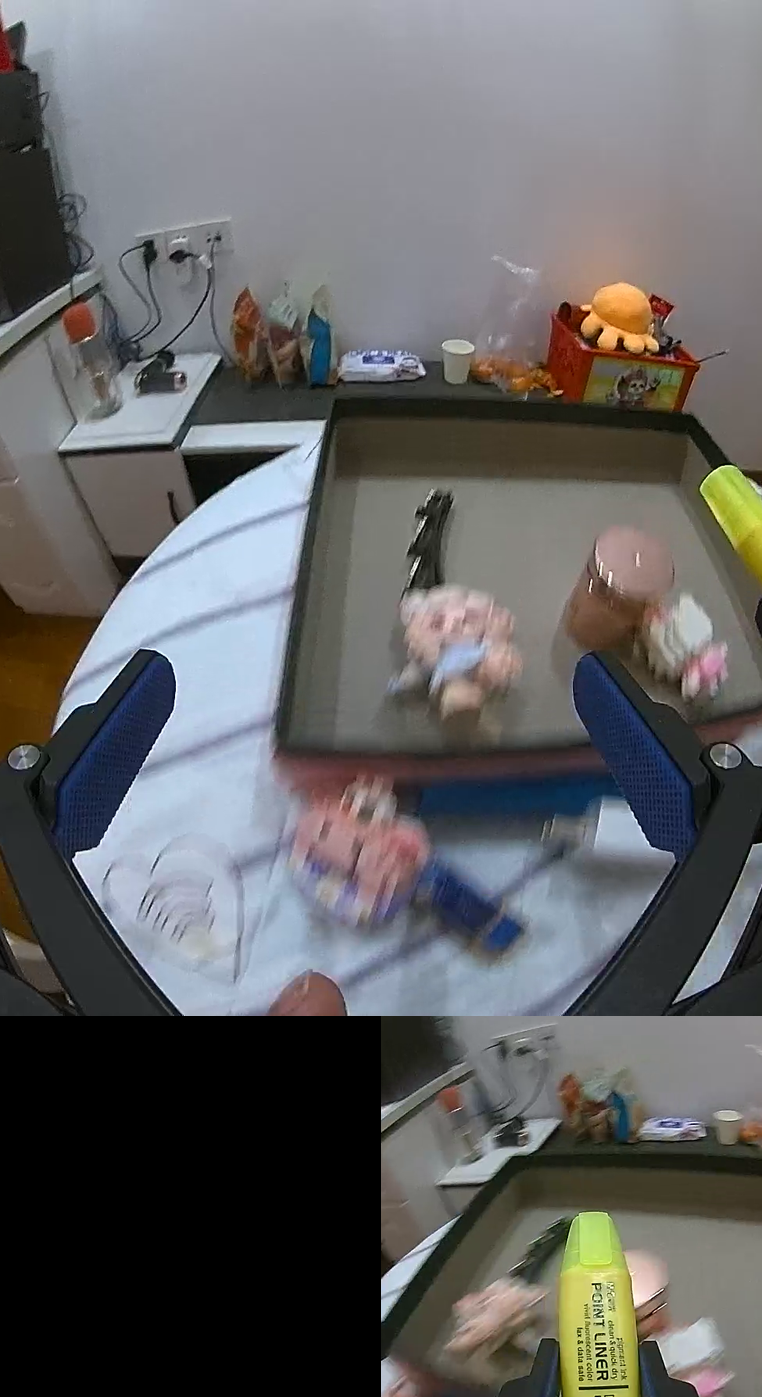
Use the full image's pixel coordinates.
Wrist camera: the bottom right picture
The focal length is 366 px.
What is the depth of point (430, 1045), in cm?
99.3
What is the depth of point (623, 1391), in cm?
10.4
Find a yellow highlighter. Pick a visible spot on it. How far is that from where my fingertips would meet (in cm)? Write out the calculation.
Where the fingertips would meet: pixel (599, 1361), depth ~ 12.9 cm
Yellow highlighter: pixel (599, 1359), depth ~ 10.8 cm
Forward = object depth - fingertip depth = 10.8 - 12.9 = -2.1 cm
Right of the fingertips ~ 0.0 cm
Down from the fingertips ~ -0.7 cm
Distance = sqrt(forward**2 + right**2 + down**2) = sqrt((-2.1)**2 + 0.0**2 + (-0.7)**2) = 2.2 cm
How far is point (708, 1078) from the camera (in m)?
0.984
